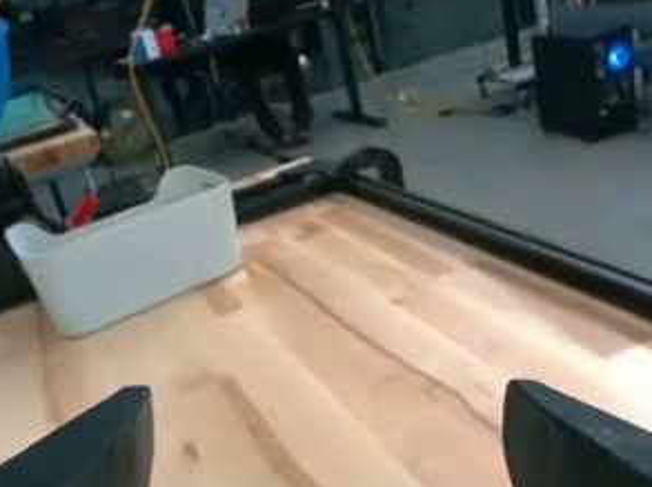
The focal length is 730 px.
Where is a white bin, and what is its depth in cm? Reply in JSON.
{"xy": [123, 247], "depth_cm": 60.3}
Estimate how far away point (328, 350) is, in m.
0.50
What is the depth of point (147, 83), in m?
4.69
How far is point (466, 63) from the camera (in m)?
5.30
